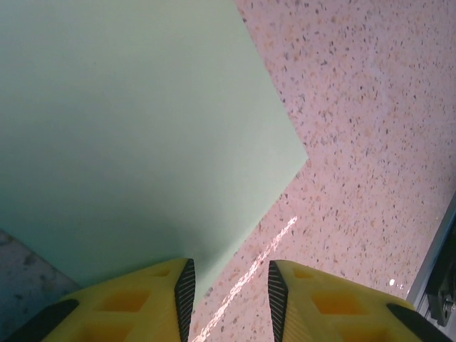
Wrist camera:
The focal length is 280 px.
- Should the TCP slide left or right to align with the green paper located at column 151, row 145?
[a] left
[b] right
- a
- In its own camera frame, must the tool tip rise or drop to point straight at the green paper located at column 151, row 145?
[a] down
[b] up
- b
- What is the forward (approach-axis) distance from the jaw tips to the green paper located at column 151, row 145?
- 0.010 m.
